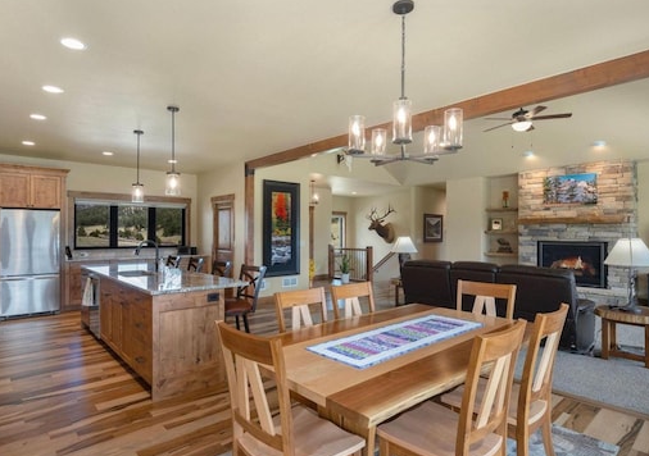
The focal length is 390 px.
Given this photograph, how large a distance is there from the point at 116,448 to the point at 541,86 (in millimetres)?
4151

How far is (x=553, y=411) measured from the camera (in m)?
2.87

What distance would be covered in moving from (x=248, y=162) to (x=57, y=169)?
2979mm

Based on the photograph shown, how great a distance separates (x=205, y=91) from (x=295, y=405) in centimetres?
283

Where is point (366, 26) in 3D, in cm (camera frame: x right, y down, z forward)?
(25, -125, 253)

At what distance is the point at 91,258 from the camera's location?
676cm

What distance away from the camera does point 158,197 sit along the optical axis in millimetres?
7611

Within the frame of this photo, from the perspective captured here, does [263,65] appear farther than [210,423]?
Yes

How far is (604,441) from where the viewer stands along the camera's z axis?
2.47 metres

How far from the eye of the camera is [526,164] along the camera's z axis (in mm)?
7968

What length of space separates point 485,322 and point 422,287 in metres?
2.81

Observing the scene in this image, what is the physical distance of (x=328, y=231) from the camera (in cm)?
953

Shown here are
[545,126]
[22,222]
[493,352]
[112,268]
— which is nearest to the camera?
[493,352]

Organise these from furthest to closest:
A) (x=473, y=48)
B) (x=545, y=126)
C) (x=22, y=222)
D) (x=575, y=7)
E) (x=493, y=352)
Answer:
(x=545, y=126) > (x=22, y=222) > (x=473, y=48) > (x=575, y=7) > (x=493, y=352)

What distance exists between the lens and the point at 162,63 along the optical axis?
2983 mm

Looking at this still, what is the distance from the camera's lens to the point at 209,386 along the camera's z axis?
3197 millimetres

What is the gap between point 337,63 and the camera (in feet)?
10.0

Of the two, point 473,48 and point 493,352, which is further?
point 473,48

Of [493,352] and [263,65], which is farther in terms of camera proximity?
[263,65]

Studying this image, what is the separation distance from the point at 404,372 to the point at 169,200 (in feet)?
23.5

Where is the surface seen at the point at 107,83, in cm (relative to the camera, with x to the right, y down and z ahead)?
(-188, -124, 335)

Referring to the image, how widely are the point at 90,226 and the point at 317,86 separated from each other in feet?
18.1

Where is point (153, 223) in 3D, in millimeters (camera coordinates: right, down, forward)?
(-3446, -80, 7677)
